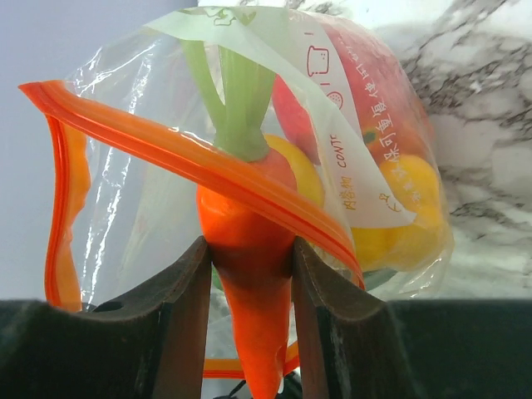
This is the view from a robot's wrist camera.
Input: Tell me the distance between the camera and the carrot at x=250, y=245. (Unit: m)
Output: 0.124 m
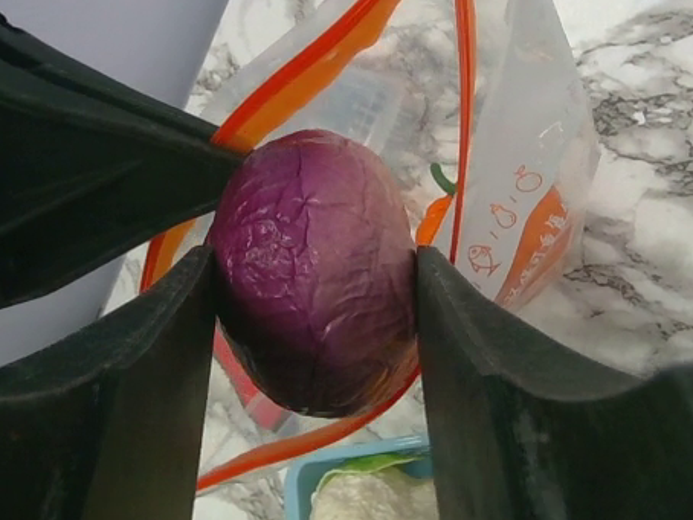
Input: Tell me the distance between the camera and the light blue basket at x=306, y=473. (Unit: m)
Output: 0.317 m
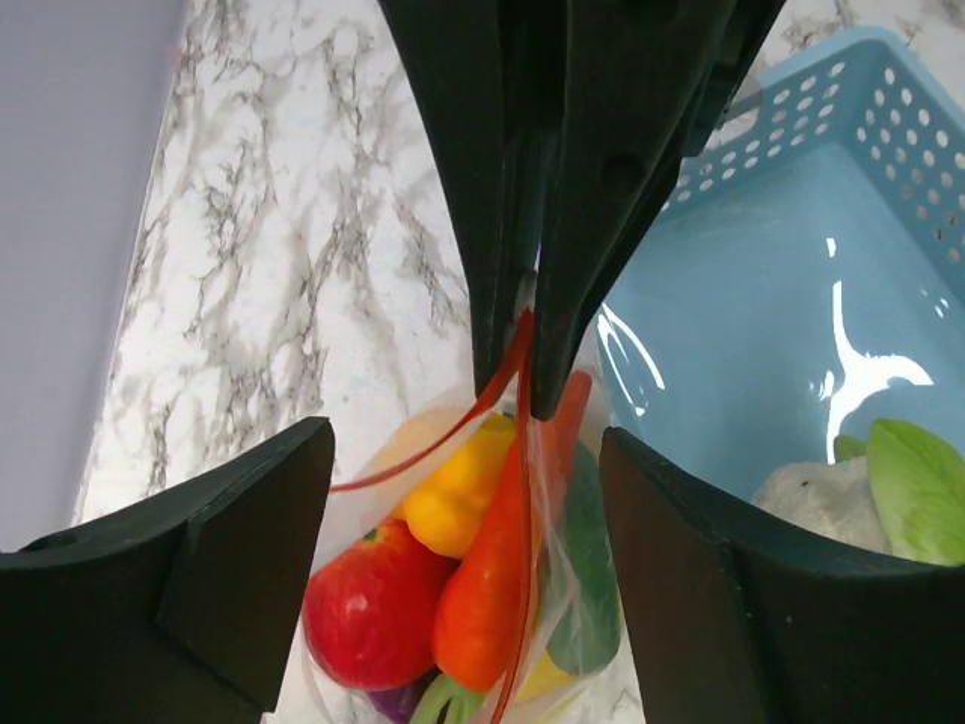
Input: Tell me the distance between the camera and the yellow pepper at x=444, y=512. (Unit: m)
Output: 0.255 m
